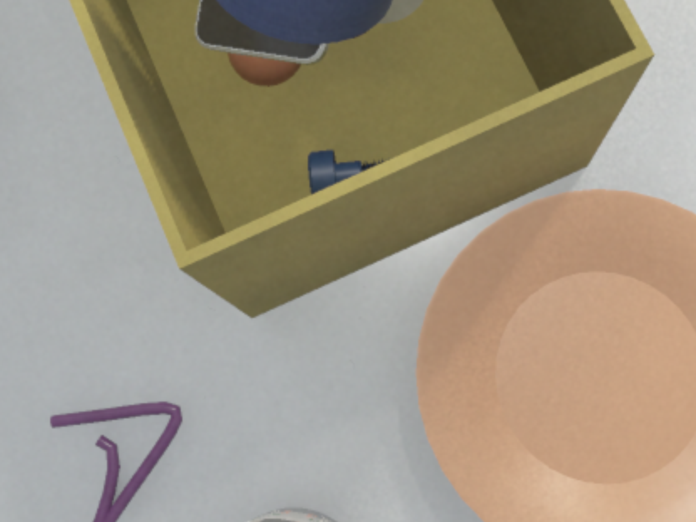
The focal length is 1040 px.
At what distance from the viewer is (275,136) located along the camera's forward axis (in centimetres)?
57.4

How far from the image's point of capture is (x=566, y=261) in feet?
1.793

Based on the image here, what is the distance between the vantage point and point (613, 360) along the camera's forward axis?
539 mm

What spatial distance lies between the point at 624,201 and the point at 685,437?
124 mm

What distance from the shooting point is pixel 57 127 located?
1.927 feet

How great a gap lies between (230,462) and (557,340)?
0.183 meters

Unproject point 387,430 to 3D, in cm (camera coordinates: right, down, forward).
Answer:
(2.1, 8.8, 54.6)

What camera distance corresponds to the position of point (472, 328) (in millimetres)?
541

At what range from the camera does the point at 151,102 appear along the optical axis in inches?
19.40

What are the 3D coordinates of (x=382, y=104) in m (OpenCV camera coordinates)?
(0.019, -0.087, 0.572)

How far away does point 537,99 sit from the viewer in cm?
39.5

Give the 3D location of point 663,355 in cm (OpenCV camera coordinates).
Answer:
(16.3, 4.9, 53.8)

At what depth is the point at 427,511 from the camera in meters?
0.538

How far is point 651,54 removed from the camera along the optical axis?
0.394m
